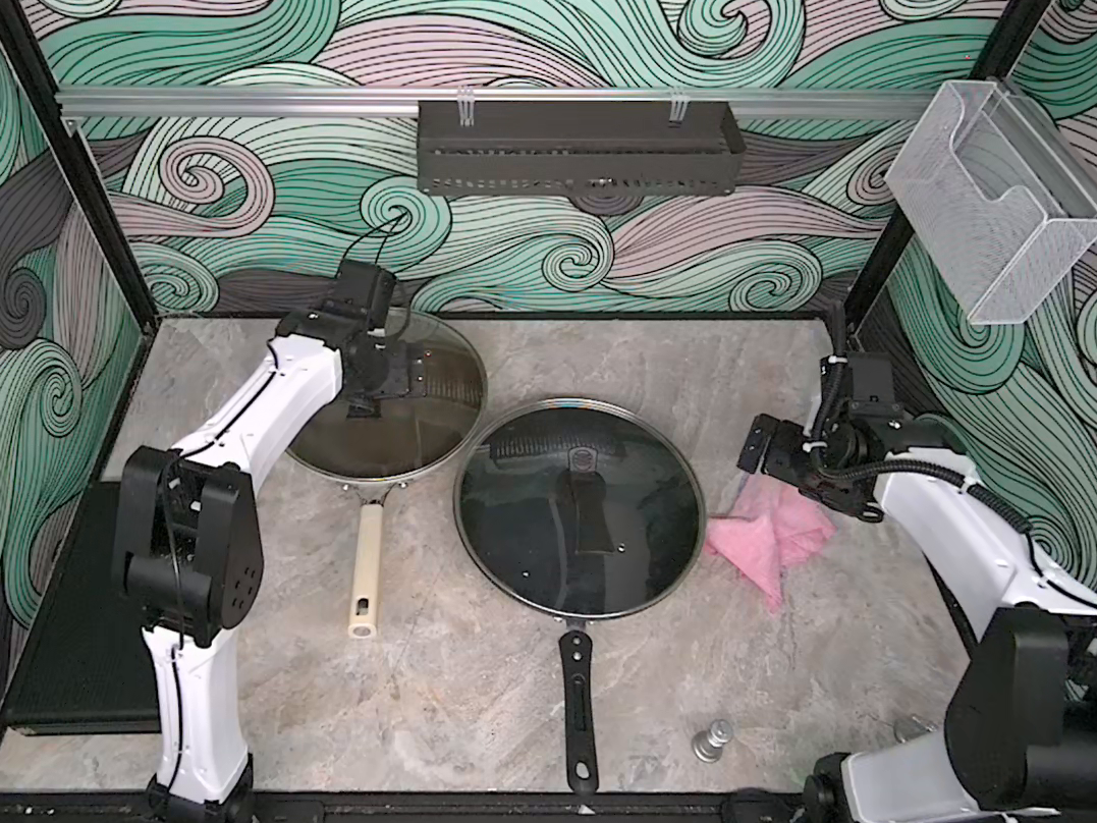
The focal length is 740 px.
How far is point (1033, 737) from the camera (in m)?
0.43
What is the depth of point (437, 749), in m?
0.81
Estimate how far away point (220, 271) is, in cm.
121.1
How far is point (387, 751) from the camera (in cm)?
81.2
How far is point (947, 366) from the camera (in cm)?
104.3
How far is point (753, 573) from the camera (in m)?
0.91
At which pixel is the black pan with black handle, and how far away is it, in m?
(578, 513), 1.062 m
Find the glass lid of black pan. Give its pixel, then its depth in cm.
(579, 510), 106.2 cm
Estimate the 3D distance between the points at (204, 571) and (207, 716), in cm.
14.7
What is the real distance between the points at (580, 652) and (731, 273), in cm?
71.2
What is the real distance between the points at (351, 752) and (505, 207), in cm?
75.4
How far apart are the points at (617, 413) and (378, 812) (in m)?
0.55
